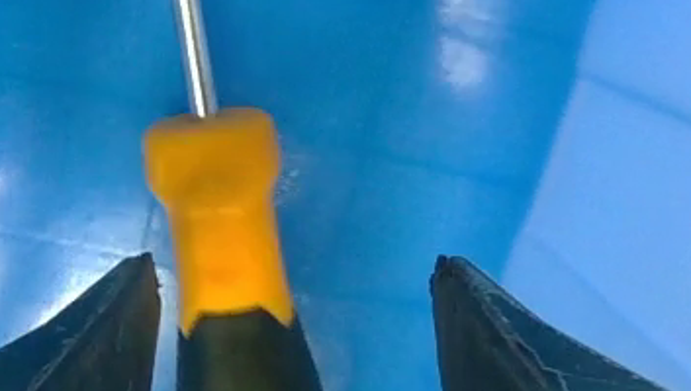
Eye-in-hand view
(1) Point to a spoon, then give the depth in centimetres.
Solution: Not visible.
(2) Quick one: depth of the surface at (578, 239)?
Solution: 18.3 centimetres.
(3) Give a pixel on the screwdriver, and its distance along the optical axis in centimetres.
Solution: (233, 274), 16.5 centimetres
